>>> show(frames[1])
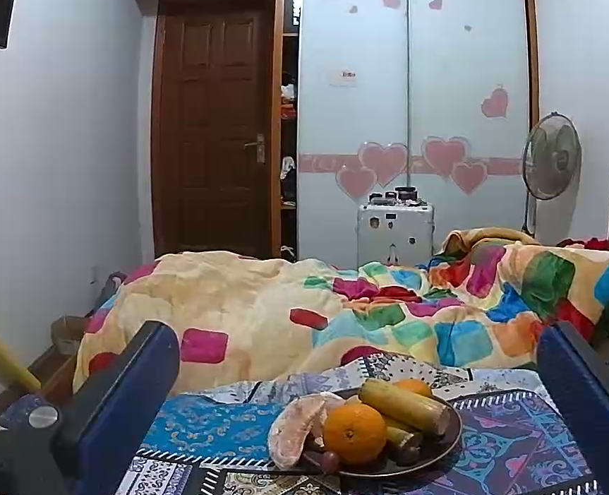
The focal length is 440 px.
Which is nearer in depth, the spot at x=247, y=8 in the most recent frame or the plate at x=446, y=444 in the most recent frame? The plate at x=446, y=444 in the most recent frame is nearer the lens.
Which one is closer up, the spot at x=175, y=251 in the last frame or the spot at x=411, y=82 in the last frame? The spot at x=411, y=82 in the last frame is nearer.
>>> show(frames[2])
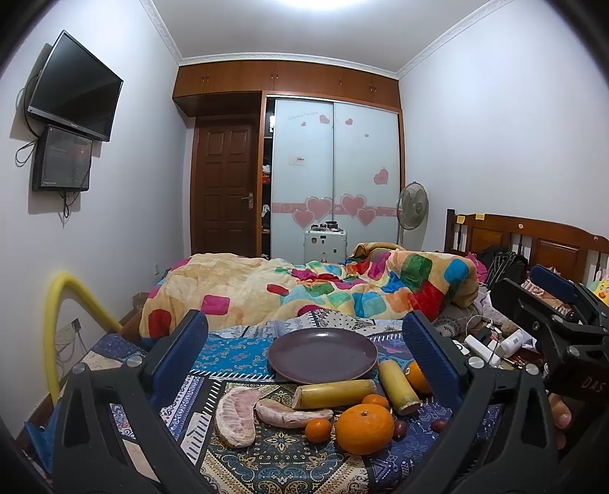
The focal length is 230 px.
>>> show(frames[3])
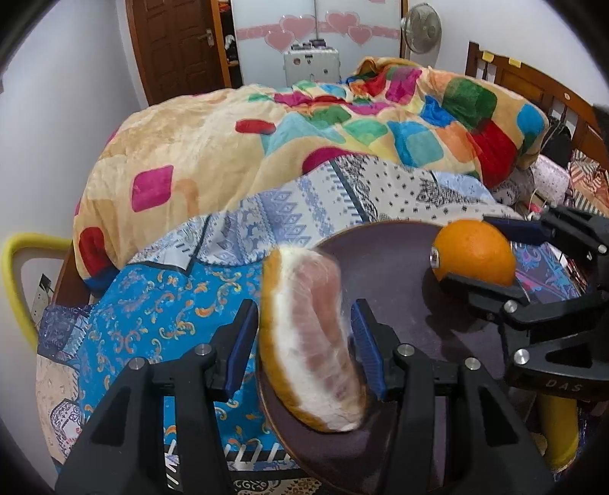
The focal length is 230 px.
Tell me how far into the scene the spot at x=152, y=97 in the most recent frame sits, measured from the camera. The camera is 1.63 m from the spot at x=152, y=97 in the most recent frame.
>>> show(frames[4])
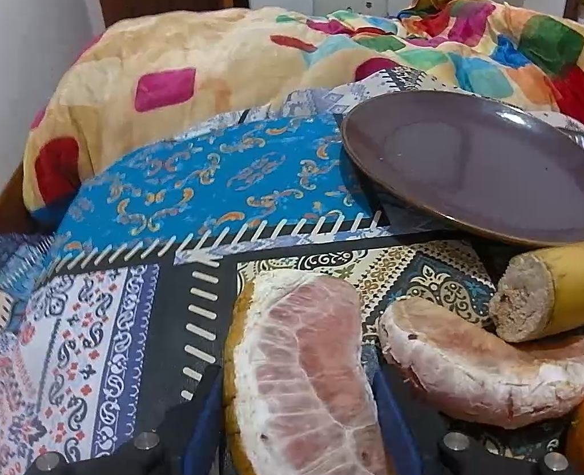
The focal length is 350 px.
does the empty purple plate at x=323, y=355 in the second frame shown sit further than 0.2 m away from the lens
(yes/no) Yes.
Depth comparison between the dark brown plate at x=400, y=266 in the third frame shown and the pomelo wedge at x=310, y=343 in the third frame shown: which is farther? The dark brown plate is further away.
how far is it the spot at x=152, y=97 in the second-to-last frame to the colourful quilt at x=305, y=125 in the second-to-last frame It comes to 2.39 m.
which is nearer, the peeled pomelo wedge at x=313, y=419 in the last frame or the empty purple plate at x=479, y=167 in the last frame Should be the peeled pomelo wedge.
